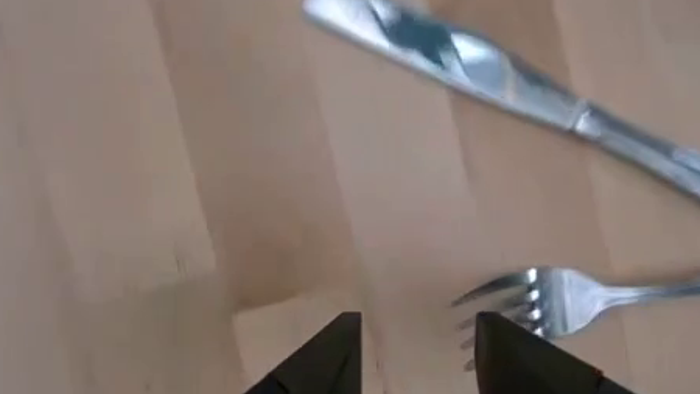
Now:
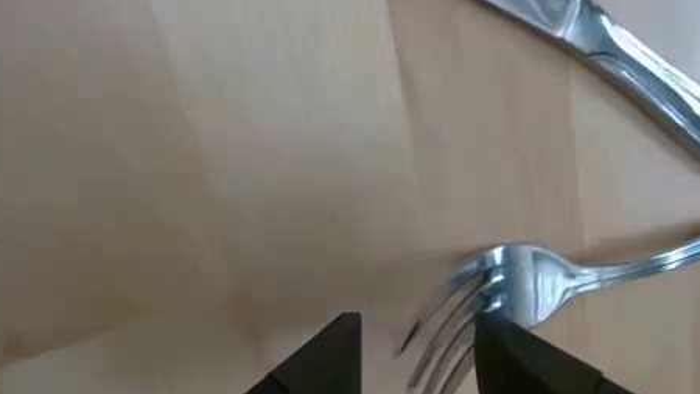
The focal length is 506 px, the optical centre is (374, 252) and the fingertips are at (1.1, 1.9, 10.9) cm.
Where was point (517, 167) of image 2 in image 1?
[549, 213]
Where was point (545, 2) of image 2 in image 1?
[558, 109]
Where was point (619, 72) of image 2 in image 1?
[627, 150]
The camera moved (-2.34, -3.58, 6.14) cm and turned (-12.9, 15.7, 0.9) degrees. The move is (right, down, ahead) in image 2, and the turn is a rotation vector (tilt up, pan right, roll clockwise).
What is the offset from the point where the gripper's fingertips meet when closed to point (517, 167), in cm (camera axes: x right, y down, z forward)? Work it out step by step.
In image 1: (549, 213)
Lens distortion: small
Without the rotation = (549, 213) rotated by (12.9, -15.7, -0.9) degrees = (406, 97)
Parallax in x = 406 − 517 = -111 px
Pixels from centre = 406 − 374 = 32 px
Depth = (focal length × move right − pixels from centre × move ahead) ÷ parallax = (506 × (-2.34) − 32 × 6.14) ÷ (-111) = (-1184.04 − 196.48) ÷ (-111) = -1380.52 ÷ (-111) = 12.4 cm
Right of the camera = (x − centre x) × depth ÷ focal length = (517 − 374) × 12.4 ÷ 506 = 3.5 cm
Down from the camera = (y − centre y) × depth ÷ focal length = (167 − 252) × 12.4 ÷ 506 = -2.1 cm
Offset = (right, down, depth) − fingertips = (3.5, -2.1, 12.4) − (1.1, 1.9, 10.9) = (2.4, -4.0, 1.5) cm
Between the fingers? no
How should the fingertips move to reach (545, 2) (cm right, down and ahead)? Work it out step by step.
In image 1: (558, 109)
Lens distortion: small
Without the rotation = (558, 109) rotated by (12.9, -15.7, -0.9) degrees = (418, -14)
Parallax in x = 418 − 545 = -127 px
Pixels from centre = 418 − 374 = 44 px
Depth = (focal length × move right − pixels from centre × move ahead) ÷ parallax = (506 × (-2.34) − 44 × 6.14) ÷ (-127) = (-1184.04 − 270.16) ÷ (-127) = -1454.2 ÷ (-127) = 11.5 cm
Right of the camera = (x − centre x) × depth ÷ focal length = (545 − 374) × 11.5 ÷ 506 = 3.9 cm
Down from the camera = (y − centre y) × depth ÷ focal length = (2 − 252) × 11.5 ÷ 506 = -5.7 cm
Offset = (right, down, depth) − fingertips = (3.9, -5.7, 11.5) − (1.1, 1.9, 10.9) = (2.8, -7.6, 0.6) cm
Between the fingers? no
